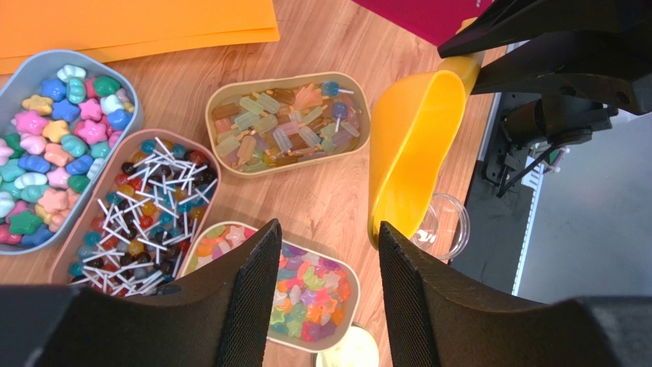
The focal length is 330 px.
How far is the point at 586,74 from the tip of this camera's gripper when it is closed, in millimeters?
156

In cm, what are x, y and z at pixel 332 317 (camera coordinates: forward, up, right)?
(39.2, -15.6, 0.2)

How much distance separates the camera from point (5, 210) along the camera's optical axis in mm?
294

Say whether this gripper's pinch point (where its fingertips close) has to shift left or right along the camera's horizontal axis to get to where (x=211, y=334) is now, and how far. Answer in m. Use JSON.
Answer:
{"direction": "left", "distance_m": 0.022}

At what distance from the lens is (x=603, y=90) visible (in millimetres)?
167

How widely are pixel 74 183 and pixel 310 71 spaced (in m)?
0.293

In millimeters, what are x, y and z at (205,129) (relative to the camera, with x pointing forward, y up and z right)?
(386, 67, -147)

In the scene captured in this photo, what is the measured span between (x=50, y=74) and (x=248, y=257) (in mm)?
362

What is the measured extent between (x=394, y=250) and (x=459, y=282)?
0.101 feet

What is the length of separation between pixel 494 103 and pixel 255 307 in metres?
0.547

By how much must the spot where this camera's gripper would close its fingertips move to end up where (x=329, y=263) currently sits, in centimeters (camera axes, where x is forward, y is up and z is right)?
(24.4, -7.2, -0.1)

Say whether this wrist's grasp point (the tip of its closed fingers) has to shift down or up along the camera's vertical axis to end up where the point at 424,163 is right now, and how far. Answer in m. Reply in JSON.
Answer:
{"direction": "up", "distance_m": 0.033}

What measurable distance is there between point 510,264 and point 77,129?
582 mm

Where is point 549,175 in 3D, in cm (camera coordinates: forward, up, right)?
(54.8, 1.9, 36.5)

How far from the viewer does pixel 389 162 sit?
0.160 metres

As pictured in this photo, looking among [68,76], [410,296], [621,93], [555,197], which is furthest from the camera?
[555,197]

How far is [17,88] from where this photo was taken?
0.302m

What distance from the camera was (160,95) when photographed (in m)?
0.373

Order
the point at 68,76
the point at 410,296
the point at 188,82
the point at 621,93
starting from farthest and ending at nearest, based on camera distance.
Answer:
the point at 188,82 → the point at 68,76 → the point at 621,93 → the point at 410,296

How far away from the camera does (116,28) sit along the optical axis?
0.342 metres

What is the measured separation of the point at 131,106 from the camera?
1.118 ft

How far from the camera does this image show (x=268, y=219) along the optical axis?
15.65 inches

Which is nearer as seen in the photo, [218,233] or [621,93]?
[621,93]

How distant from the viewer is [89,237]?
32.2cm

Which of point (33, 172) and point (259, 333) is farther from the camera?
point (33, 172)

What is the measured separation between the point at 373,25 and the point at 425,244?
32.2 centimetres

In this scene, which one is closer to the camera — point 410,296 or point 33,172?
point 410,296
